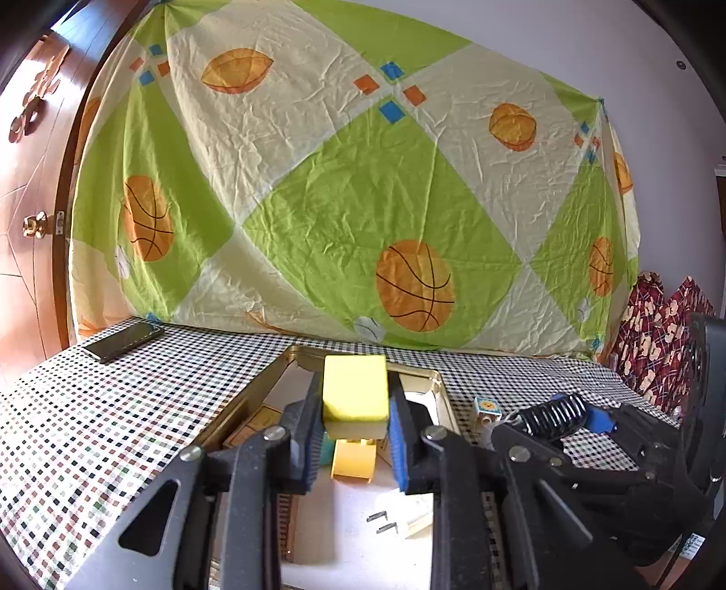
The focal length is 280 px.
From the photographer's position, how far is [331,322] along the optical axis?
19.80 inches

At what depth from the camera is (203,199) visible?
1.335 feet

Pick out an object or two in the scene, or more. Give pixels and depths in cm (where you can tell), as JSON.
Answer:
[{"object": "basketball-print sheet", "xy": [363, 204], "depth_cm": 42.9}, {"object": "wooden door", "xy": [26, 181]}, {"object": "yellow block", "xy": [355, 385], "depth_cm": 10.3}, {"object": "white plug", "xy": [405, 521], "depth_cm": 14.3}, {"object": "dark phone", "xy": [122, 340], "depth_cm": 34.1}, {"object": "open gold tin", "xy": [301, 356], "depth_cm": 35.6}]

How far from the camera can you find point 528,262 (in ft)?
1.603

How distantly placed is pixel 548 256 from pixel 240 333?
65.9cm

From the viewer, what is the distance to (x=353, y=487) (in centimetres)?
19.3

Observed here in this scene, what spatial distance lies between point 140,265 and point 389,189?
0.470 metres

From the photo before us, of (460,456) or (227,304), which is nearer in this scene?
(460,456)

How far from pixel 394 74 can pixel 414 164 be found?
19.5cm

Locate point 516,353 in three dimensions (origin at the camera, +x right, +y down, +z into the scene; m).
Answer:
(0.363, 0.097, 0.544)

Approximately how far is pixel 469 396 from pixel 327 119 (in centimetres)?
50.2

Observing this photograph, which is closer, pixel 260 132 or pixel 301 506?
pixel 301 506

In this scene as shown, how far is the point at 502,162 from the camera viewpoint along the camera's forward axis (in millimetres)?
435

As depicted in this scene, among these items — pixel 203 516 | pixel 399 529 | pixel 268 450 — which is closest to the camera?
pixel 203 516

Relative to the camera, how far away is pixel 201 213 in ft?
1.352

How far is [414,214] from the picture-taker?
44.3cm

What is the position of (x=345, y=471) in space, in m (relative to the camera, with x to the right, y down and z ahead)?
(-0.007, 0.122, 0.185)

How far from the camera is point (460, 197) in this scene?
444mm
